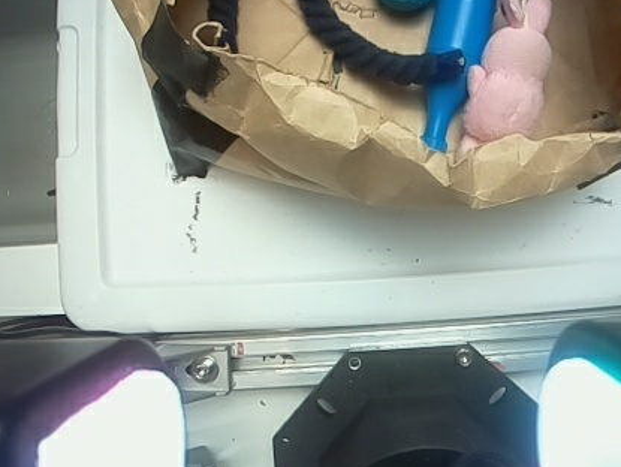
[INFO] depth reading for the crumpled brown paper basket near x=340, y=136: 194 millimeters.
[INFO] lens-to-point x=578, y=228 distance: 293 millimeters.
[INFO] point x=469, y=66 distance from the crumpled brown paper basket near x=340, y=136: 132 millimeters.
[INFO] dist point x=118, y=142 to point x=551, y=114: 273 millimeters.
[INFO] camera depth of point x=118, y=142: 320 millimeters.
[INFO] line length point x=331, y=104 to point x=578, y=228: 192 millimeters.
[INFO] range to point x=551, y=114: 285 millimeters.
